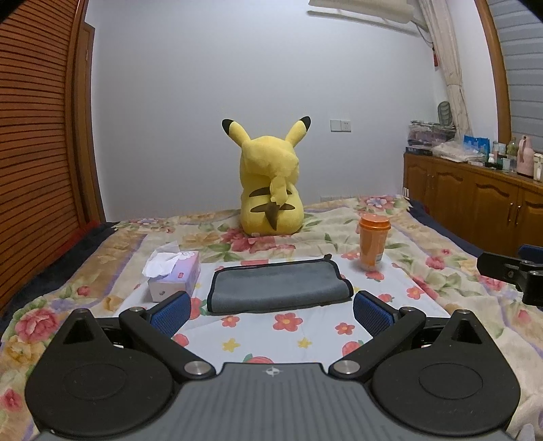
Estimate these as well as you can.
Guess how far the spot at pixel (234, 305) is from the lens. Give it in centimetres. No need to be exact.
approximately 48 cm

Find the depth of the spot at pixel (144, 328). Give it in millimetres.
approximately 79 mm

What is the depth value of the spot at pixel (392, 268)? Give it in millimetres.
approximately 624 mm

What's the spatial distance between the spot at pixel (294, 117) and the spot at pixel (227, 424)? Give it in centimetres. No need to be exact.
approximately 193 cm

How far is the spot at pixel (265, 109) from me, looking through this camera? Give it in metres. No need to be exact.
approximately 1.69 m

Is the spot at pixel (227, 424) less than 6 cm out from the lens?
yes

